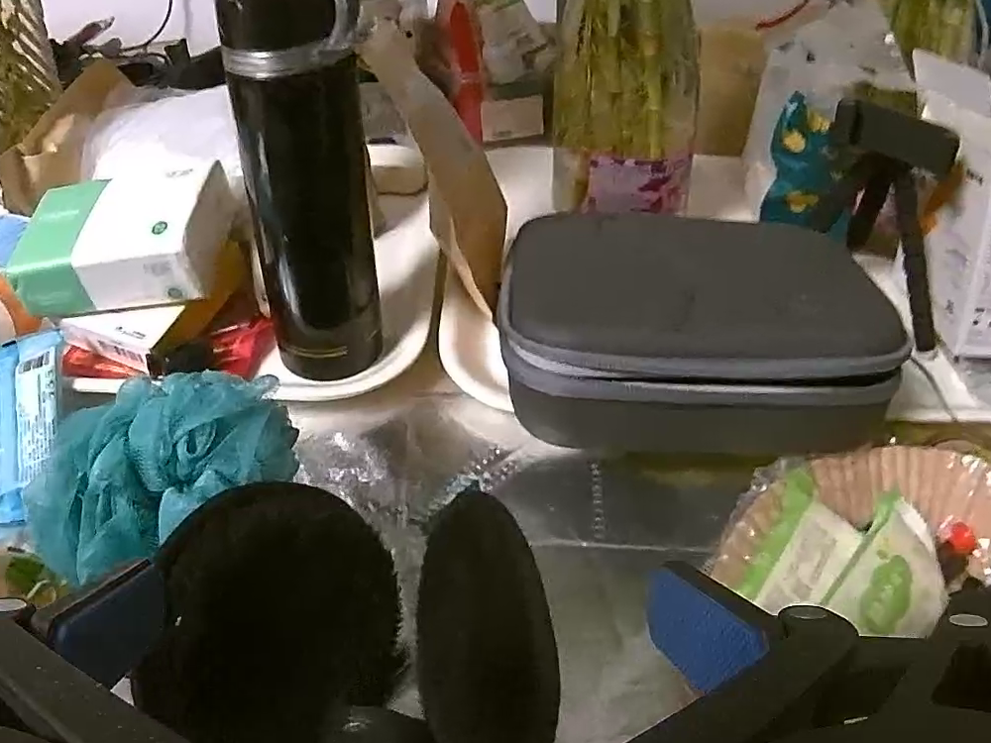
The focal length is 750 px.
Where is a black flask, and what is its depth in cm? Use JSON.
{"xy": [301, 175], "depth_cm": 34.6}
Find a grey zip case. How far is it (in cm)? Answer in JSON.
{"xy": [698, 314], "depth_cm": 32.7}
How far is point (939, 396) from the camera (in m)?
0.36
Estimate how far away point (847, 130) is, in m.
0.36
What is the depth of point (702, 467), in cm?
36.7
